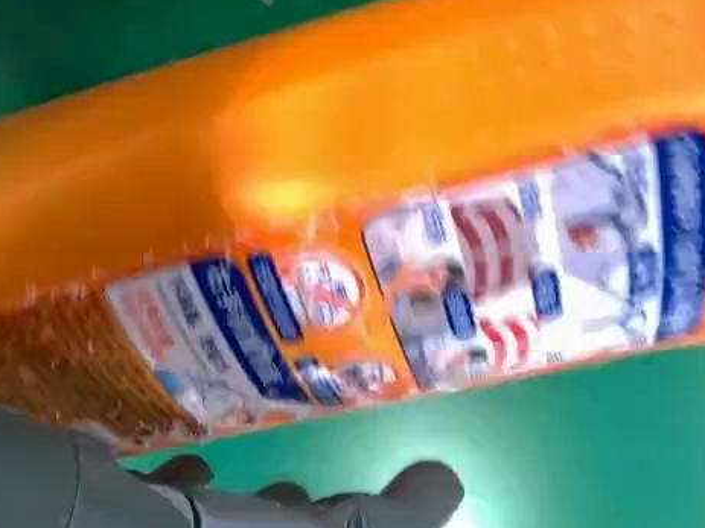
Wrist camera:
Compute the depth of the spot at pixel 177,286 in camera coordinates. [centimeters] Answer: 12 cm
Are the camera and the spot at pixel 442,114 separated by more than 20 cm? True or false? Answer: false
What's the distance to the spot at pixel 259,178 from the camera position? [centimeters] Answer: 11 cm
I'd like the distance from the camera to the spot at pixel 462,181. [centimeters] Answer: 11 cm
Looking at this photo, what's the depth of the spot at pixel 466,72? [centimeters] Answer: 11 cm
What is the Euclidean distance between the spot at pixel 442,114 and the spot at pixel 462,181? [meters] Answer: 0.01 m
